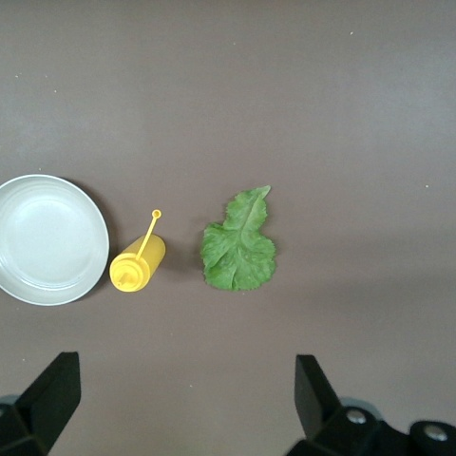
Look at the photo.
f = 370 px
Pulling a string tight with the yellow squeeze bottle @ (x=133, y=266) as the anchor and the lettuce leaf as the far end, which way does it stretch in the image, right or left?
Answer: Right.
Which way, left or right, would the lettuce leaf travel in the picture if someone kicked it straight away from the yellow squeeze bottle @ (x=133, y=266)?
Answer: Right.
